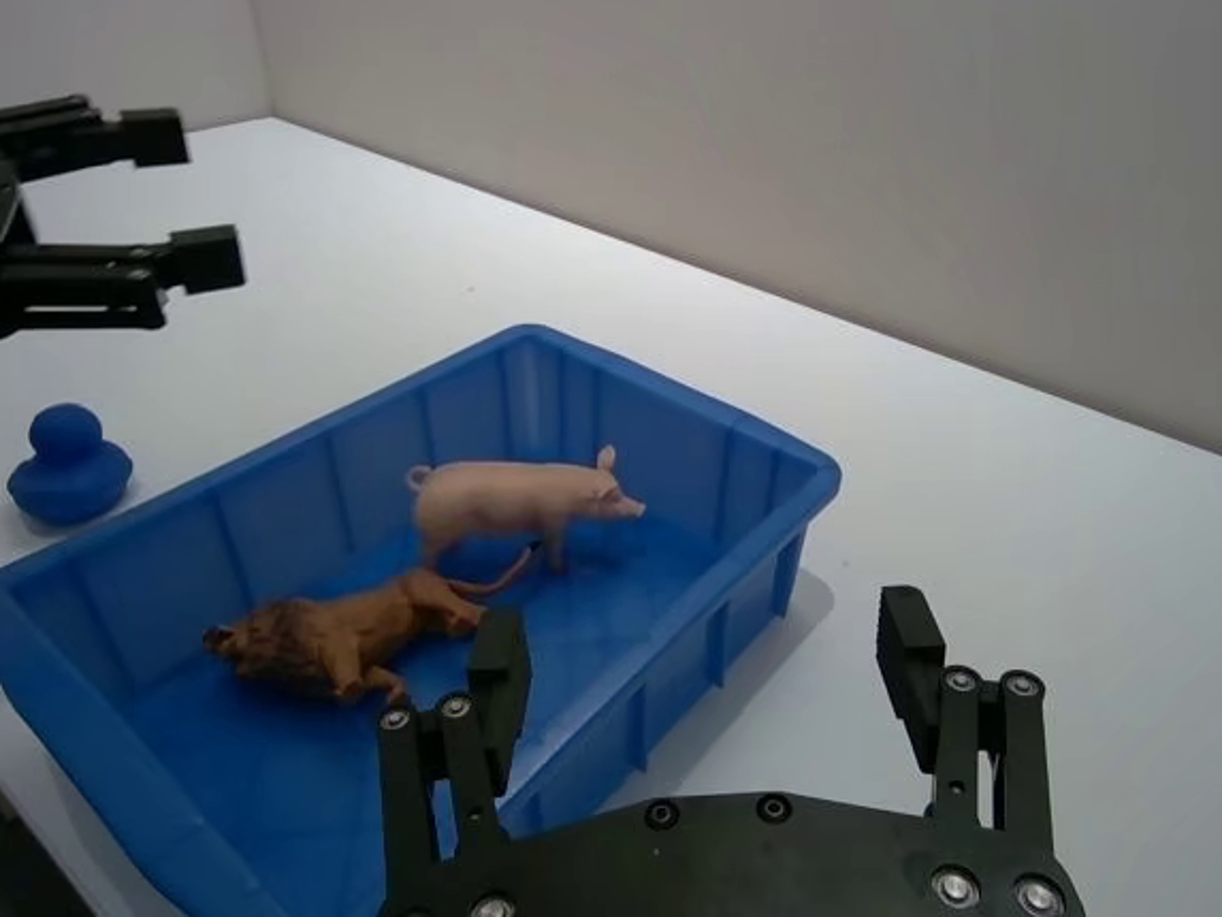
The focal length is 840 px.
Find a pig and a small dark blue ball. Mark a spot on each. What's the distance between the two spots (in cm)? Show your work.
Pig: pixel (523, 504), depth ≈ 34.1 cm
Small dark blue ball: pixel (69, 465), depth ≈ 36.7 cm
Offset across the image ≈ 20.7 cm
Depth offset = 36.7 - 34.1 = 2.6 cm
Straight-line distance = sqrt(offset across the image^2 + depth offset^2) = sqrt(20.7^2 + 2.6^2) = 20.9 cm
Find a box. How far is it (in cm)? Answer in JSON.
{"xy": [704, 438], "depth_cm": 35.6}
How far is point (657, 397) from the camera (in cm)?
36.4
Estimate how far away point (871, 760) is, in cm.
29.9
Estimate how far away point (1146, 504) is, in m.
0.424
